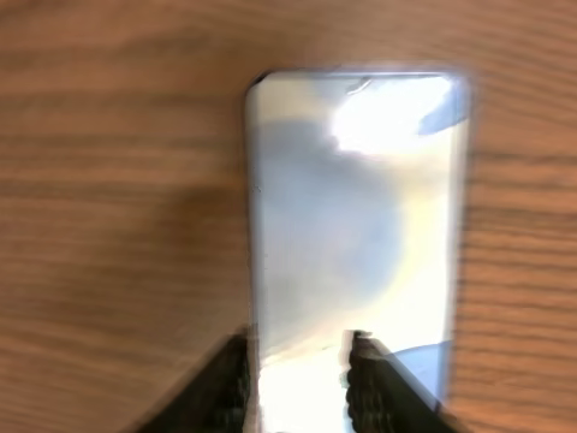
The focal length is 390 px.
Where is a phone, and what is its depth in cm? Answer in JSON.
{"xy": [328, 132], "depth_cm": 13.5}
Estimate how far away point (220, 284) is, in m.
0.151
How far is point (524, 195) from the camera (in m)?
0.149
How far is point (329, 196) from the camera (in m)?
0.141
